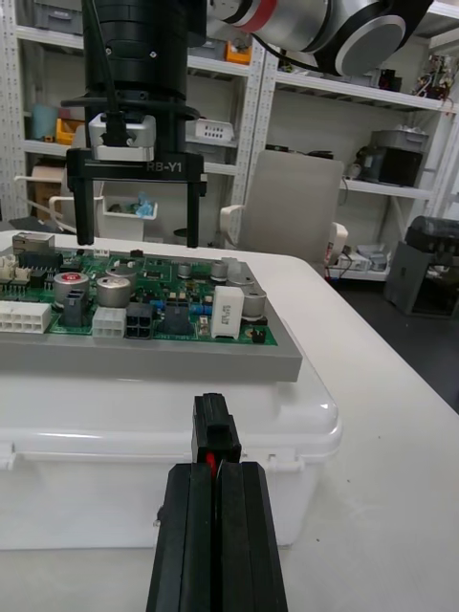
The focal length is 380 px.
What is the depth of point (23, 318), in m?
0.169
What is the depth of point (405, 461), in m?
0.339
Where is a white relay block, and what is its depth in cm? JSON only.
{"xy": [227, 316], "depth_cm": 18.4}
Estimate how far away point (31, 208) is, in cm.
217.7
